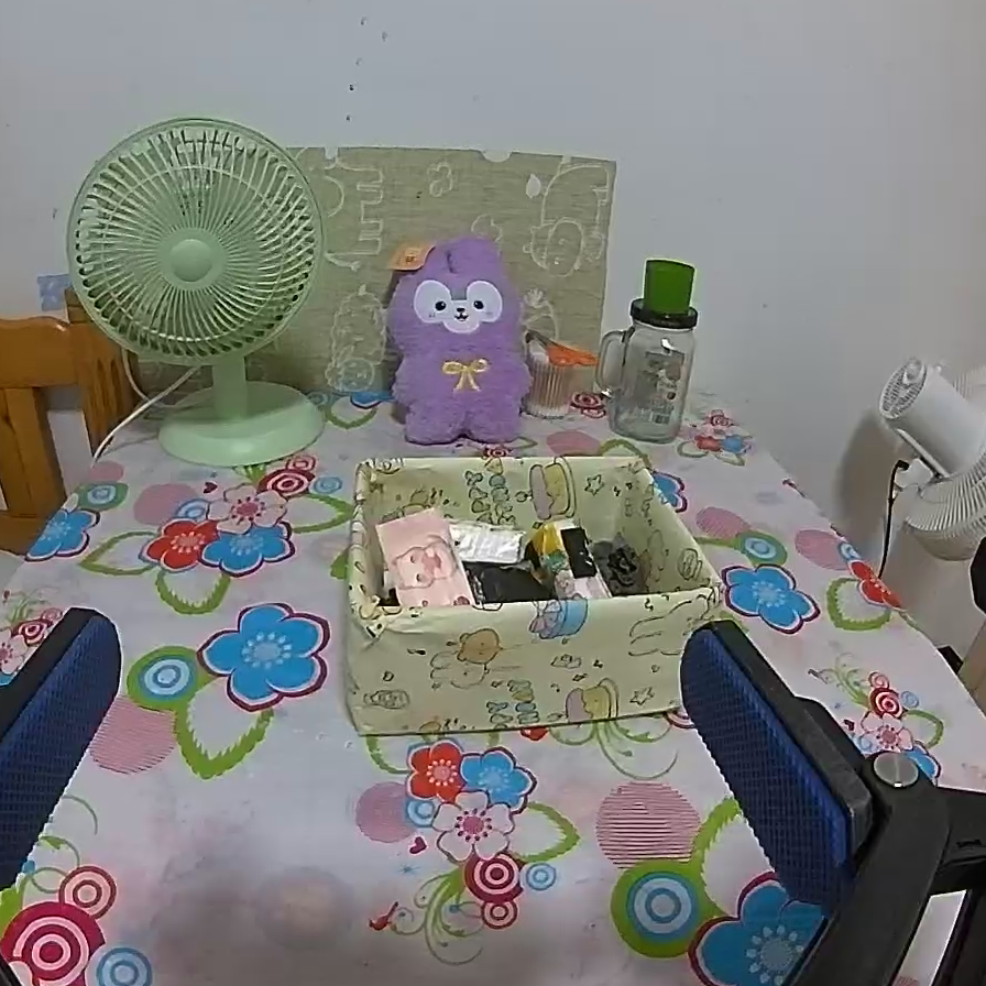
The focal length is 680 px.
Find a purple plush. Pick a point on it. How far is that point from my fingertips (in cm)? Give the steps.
Where the fingertips would meet: pixel (395, 597), depth ≈ 13.1 cm
Purple plush: pixel (461, 347), depth ≈ 66.6 cm
Forward = object depth − fingertip depth = 66.6 − 13.1 = 53.5 cm
Right of the fingertips ≈ 6.4 cm
Down from the fingertips ≈ -10.7 cm
Straight-line distance = √(forward² + right² + down²) = √(53.5² + 6.4² + (-10.7)²) = 54.9 cm
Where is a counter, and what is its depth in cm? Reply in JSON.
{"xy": [278, 809], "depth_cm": 30.5}
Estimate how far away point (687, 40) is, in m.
0.64
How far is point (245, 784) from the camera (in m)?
0.32
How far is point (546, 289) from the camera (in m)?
0.77
